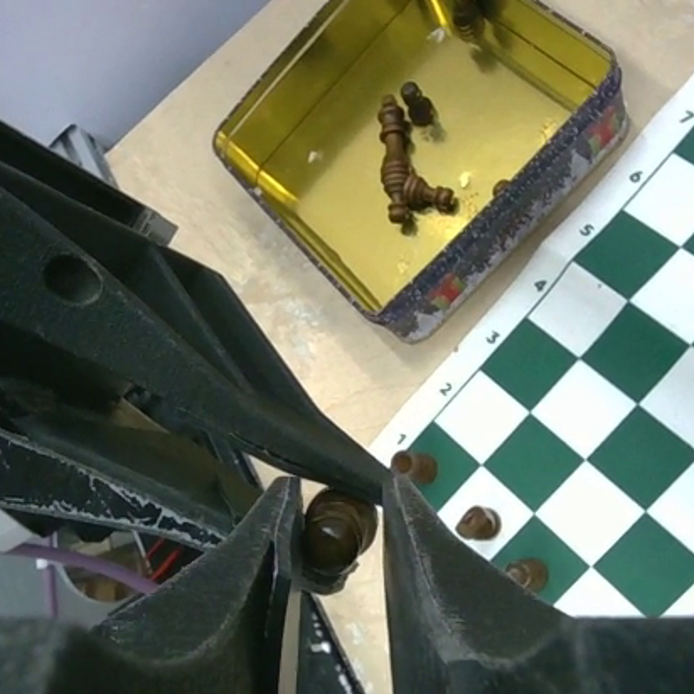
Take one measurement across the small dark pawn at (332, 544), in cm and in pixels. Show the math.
Physical size ≈ 1.6 cm
Edges: (324, 571), (348, 498)
Size in pixels = √((348 - 324)² + (571 - 498)²) = 77 px
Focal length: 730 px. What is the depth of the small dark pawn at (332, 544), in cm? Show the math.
Depth = focal length × physical size / size in pixels = 730 × 1.6 / 77 = 15.2 cm
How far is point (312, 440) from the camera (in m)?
0.149
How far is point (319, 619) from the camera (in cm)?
40.9
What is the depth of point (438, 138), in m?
0.428
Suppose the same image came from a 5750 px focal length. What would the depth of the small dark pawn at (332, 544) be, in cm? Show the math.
Depth = focal length × physical size / size in pixels = 5750 × 1.6 / 77 = 119.5 cm
